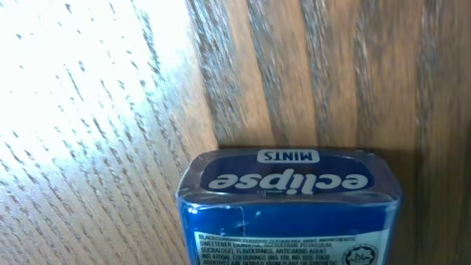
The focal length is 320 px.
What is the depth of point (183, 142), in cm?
7.3
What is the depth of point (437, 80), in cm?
6.4
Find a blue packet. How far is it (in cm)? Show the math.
Position in the image: (289, 209)
Opposite edges: (188, 253), (386, 253)
Apparent size = 386 - 188 = 198 px
Actual size ≈ 3.8 cm
Depth = focal length · actual size / apparent size = 320 · 3.8 / 198 = 6.1 cm
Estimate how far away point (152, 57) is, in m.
0.063
